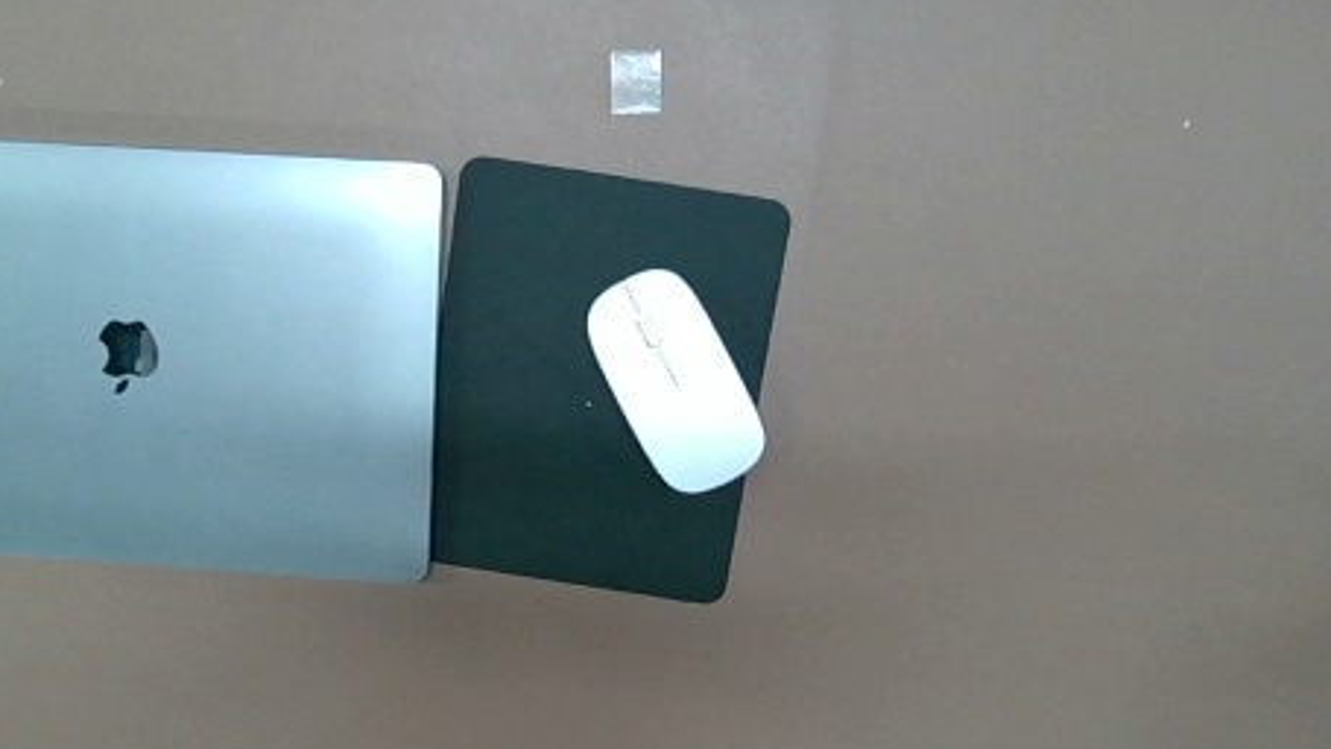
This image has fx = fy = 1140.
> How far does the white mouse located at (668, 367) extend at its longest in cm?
10.7 cm
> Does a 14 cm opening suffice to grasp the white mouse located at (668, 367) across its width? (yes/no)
yes
